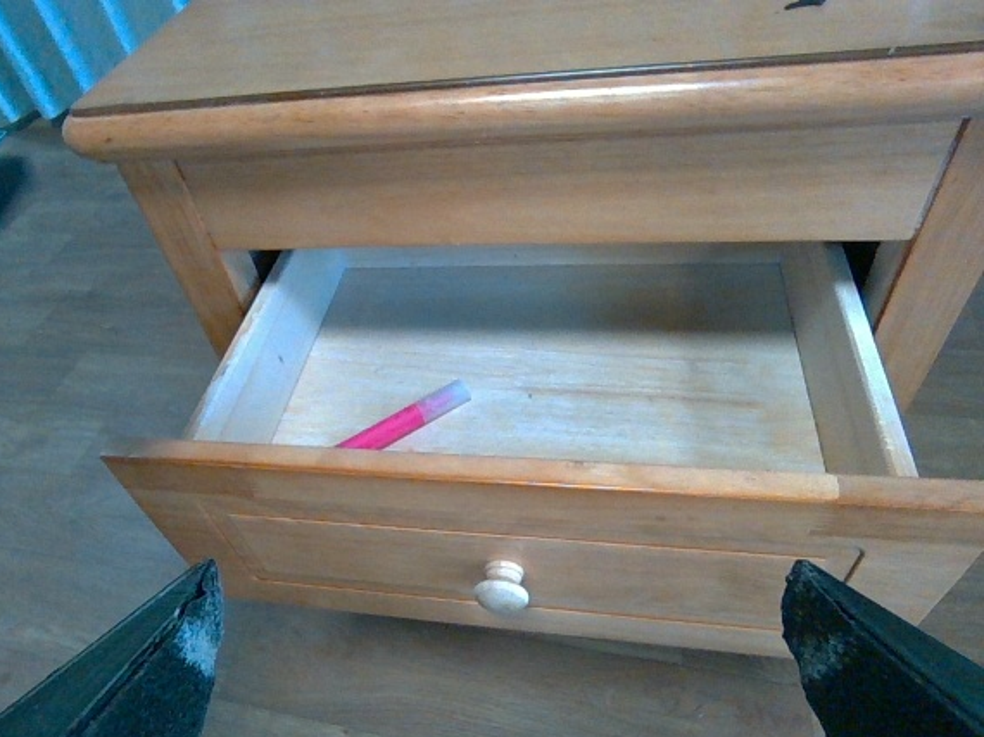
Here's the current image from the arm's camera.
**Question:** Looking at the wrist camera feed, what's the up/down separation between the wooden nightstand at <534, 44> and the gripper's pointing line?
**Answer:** 2.5 in up

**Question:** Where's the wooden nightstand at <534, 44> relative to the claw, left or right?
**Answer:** right

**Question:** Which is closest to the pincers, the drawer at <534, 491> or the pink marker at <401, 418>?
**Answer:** the drawer

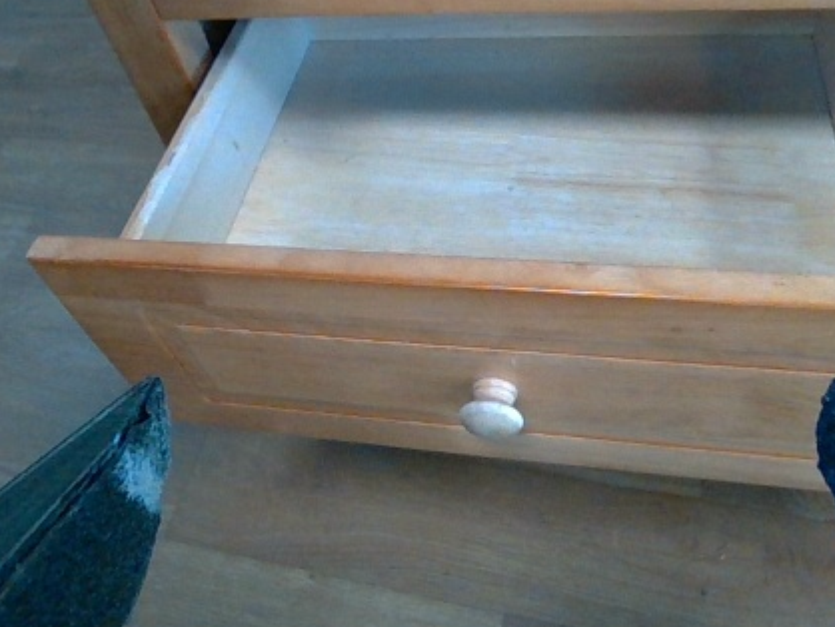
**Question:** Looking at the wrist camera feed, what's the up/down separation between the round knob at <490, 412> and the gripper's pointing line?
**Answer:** 6.1 in down

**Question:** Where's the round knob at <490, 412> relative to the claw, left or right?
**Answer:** right

